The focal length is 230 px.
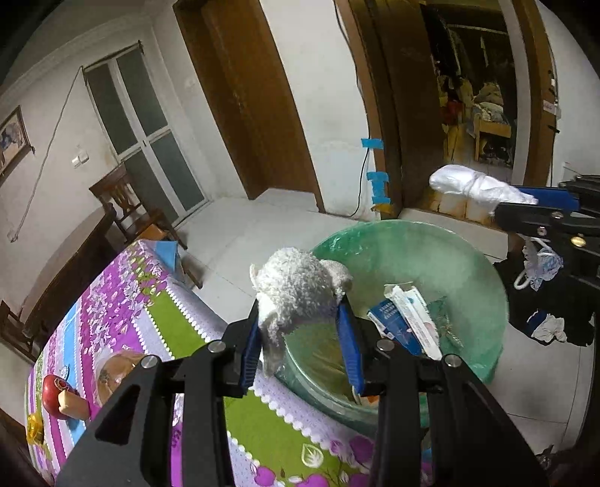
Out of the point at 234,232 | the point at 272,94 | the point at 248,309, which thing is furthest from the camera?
the point at 234,232

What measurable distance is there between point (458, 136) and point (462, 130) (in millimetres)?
325

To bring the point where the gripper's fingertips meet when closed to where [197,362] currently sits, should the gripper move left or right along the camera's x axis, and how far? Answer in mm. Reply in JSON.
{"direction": "left", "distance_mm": 36}

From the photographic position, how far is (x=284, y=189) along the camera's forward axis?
2129 millimetres

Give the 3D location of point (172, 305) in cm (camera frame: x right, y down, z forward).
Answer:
(-17.9, 8.0, 27.2)

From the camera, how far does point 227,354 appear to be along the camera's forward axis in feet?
0.239

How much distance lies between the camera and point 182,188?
7.309ft

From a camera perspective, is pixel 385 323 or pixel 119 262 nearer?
pixel 385 323

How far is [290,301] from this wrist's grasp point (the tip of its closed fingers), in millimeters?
39

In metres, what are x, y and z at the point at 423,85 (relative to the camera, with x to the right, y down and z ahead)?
(0.843, -1.133, 1.145)

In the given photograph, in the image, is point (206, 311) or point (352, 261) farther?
point (352, 261)

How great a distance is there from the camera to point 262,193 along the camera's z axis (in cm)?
223.1

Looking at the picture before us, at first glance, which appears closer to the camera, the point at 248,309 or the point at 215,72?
the point at 248,309

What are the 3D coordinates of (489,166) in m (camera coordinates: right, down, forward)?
(1.781, -0.775, 1.546)

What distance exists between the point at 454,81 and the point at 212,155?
376.7 cm

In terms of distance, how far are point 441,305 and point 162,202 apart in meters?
2.551

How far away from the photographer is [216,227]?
1.979m

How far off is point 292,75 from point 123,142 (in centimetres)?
177.3

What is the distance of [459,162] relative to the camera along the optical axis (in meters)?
1.710

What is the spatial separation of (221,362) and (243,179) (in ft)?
7.049

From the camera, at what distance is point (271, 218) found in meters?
1.818

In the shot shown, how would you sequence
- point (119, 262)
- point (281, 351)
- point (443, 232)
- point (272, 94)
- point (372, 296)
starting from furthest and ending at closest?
point (272, 94)
point (119, 262)
point (372, 296)
point (443, 232)
point (281, 351)

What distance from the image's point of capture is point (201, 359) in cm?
6.7

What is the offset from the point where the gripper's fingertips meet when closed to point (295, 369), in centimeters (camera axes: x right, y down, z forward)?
(-0.6, 7.2, 5.1)

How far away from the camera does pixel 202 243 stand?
6.052 feet

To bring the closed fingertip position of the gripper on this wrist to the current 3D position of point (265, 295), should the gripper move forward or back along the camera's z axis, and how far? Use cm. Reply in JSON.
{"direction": "back", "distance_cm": 3.3}

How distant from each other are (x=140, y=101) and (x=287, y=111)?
1.584 meters
